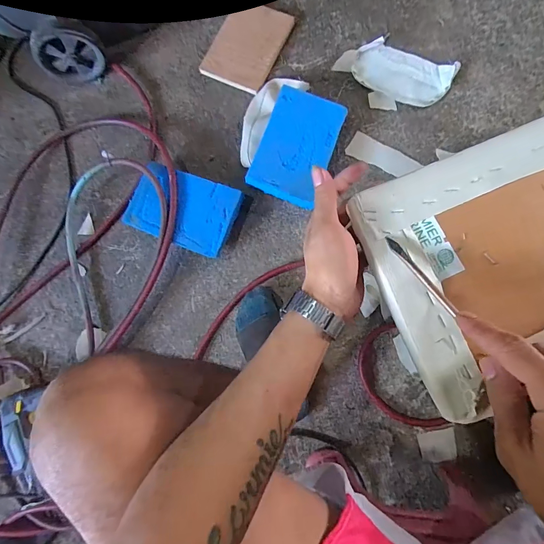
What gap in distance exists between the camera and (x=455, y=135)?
2.319 ft

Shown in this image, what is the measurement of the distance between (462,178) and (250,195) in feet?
1.614

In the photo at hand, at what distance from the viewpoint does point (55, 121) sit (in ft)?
2.611

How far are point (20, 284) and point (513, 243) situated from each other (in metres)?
0.876

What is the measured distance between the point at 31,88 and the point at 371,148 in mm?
776

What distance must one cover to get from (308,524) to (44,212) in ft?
2.573

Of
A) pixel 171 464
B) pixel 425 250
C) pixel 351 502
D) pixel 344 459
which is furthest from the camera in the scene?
pixel 344 459

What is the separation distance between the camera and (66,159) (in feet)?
2.560

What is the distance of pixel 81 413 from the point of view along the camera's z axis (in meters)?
0.247

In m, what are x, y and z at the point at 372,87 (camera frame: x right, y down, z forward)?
(0.214, -0.394, 0.732)

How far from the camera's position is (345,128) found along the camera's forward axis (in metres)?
0.728

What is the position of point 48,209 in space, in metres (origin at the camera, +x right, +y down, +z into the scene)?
(-0.495, -0.139, 0.759)

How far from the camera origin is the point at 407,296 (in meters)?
0.269

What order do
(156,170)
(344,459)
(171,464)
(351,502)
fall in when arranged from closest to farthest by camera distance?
1. (171,464)
2. (351,502)
3. (344,459)
4. (156,170)

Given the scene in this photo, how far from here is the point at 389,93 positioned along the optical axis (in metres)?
0.728

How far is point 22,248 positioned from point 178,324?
0.396 metres

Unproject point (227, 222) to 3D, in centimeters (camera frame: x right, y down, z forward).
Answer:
(-8.6, -9.7, 66.7)

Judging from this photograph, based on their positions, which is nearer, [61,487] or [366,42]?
[61,487]

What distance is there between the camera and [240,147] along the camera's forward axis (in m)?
0.730

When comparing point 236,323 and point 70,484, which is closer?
point 70,484

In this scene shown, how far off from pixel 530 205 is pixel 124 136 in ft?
2.605

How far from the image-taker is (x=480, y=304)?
0.858ft

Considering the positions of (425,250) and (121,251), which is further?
(121,251)
